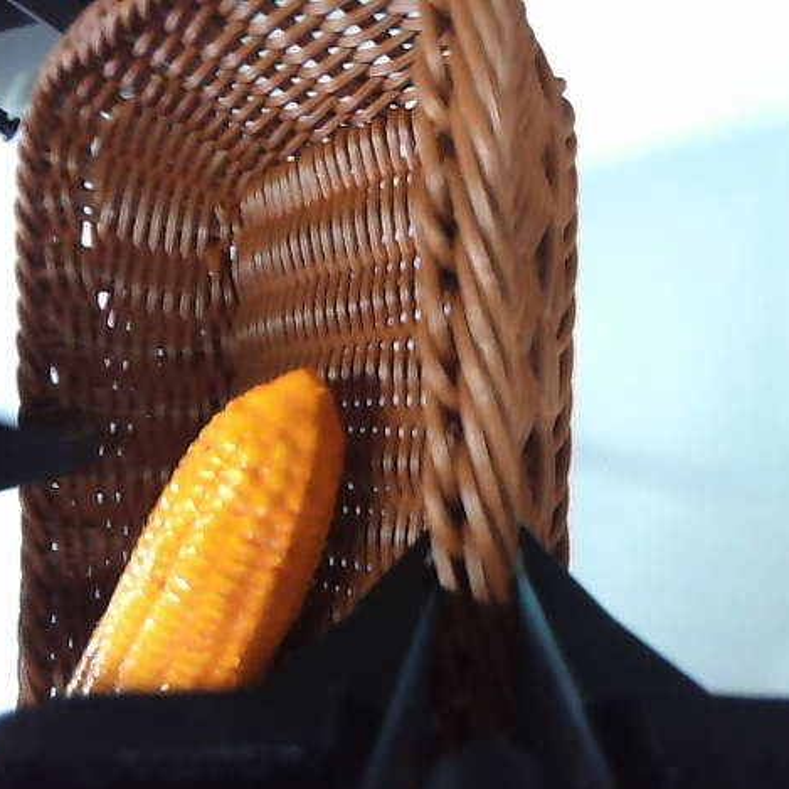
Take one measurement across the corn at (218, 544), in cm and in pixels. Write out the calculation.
Actual size: about 4.5 cm
Endpoints: (151, 513), (308, 587)
Apparent size = sqrt((308 - 151)^2 + (587 - 513)^2) = 174 px
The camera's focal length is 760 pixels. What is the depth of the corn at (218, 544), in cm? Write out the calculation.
Distance = focal length * actual size / apparent size = 760 * 4.5 / 174 = 19.7 cm
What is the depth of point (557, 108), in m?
0.143
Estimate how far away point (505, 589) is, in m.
0.110
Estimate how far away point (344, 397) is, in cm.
21.9
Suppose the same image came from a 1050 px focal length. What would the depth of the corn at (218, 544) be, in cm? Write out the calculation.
Distance = focal length * actual size / apparent size = 1050 * 4.5 / 174 = 27.2 cm
